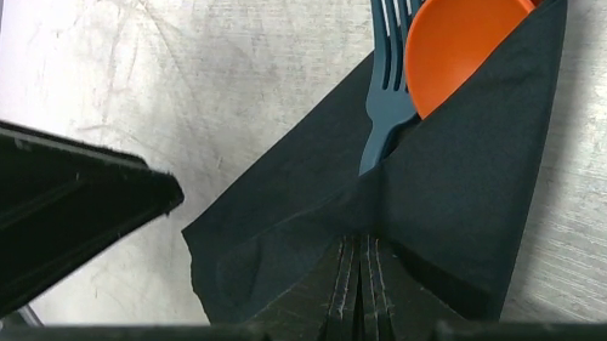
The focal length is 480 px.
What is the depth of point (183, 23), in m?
0.251
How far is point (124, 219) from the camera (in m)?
0.175
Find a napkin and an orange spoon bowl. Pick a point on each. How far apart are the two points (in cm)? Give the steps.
Napkin: pixel (446, 198), depth ≈ 13.2 cm
Orange spoon bowl: pixel (474, 12), depth ≈ 12.2 cm
Difference across the image ≈ 4.8 cm
Depth difference = 13.2 - 12.2 = 1.0 cm
Total distance = √(difference across the image² + depth difference²) = √(4.8² + 1.0²) = 4.9 cm
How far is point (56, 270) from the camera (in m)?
0.160
